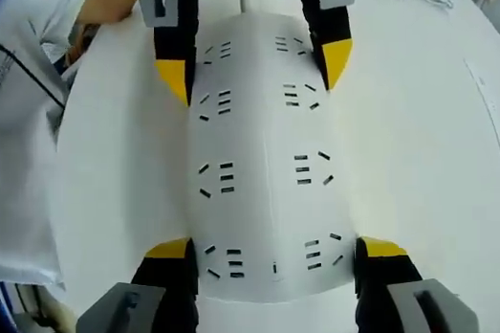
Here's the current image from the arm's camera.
[request] How wide do my fingers need to spread to hold the strip at (262, 185)?
[reply] 9 cm
[request] Checking: how far is the strip at (262, 185) from my camera right now?
[reply] 10 cm
